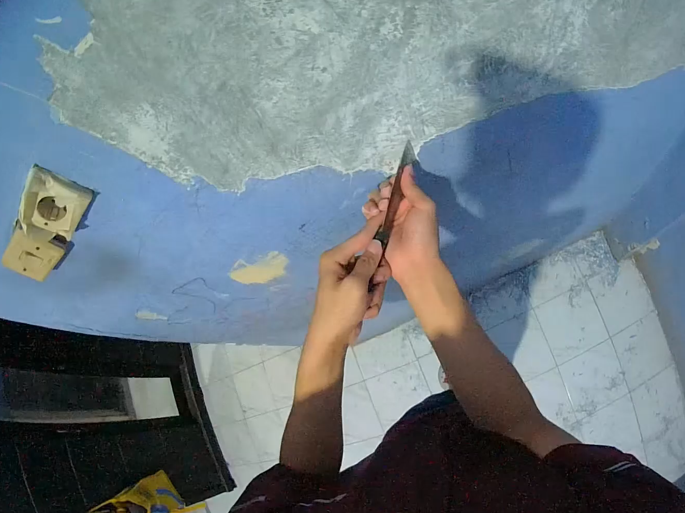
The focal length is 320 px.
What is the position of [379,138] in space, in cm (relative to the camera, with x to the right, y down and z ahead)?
(3.7, -13.2, 33.4)

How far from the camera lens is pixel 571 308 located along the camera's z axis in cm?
116.4

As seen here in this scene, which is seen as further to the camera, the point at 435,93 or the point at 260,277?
the point at 260,277

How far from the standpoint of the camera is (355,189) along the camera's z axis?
0.410 meters

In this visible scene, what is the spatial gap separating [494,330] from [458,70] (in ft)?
4.434

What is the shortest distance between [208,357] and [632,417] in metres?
2.574

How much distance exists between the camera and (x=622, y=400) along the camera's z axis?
3.013 feet

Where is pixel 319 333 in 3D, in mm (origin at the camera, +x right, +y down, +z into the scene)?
(-24, 77, 314)

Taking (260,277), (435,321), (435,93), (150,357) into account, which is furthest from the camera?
(150,357)

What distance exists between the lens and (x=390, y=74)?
10.01 inches

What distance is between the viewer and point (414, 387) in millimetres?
1425

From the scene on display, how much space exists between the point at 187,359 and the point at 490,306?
2.061 m

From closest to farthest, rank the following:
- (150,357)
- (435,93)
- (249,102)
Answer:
(249,102) < (435,93) < (150,357)

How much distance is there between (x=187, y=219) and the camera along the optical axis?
344 millimetres

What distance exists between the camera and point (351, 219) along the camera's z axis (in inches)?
18.20

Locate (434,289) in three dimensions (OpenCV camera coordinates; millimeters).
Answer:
(100, 36, 337)

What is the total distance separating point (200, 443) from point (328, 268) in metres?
2.227

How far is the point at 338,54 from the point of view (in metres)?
0.223

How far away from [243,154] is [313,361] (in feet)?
0.733

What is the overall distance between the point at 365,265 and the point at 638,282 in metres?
1.508

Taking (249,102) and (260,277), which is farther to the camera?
(260,277)

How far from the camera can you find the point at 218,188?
32.1 centimetres

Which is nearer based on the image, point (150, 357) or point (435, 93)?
point (435, 93)
